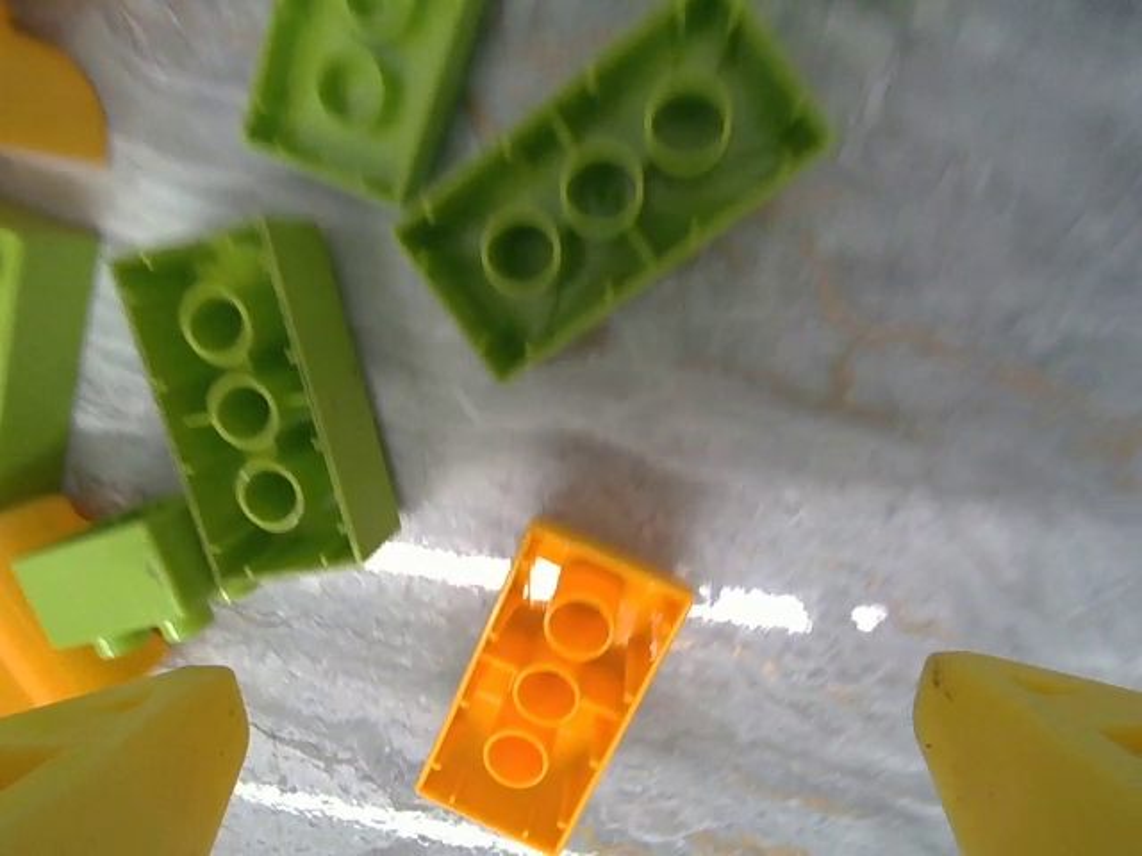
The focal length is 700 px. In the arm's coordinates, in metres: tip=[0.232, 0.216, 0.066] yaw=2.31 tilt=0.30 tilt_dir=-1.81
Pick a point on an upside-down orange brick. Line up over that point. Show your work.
Upside-down orange brick: at (554, 705)
Spot straight below the gripper: (613, 583)
Offset right in the image ≈ -0.012 m
Offset up in the image ≈ -0.026 m
Image right, in the arm's axes = (cos(yaw), sin(yaw)) = (cos(2.31), sin(2.31)) = (-0.674, 0.739)
Image up, in the arm's axes = (-sin(yaw), cos(yaw)) = (-0.739, -0.674)
Move = offset right × image right + offset up × image up = -0.012 × (-0.674, 0.739) + (-0.026) × (-0.739, -0.674) = (0.027, 0.009) m
Goal = tip + move = (0.232, 0.216) + (0.027, 0.009) = (0.259, 0.225) m
Length of the move = √(0.027² + 0.009²) = 0.028 m
Lined up already (within 0.02 m)? 0.028 ≥ 0.02, so no
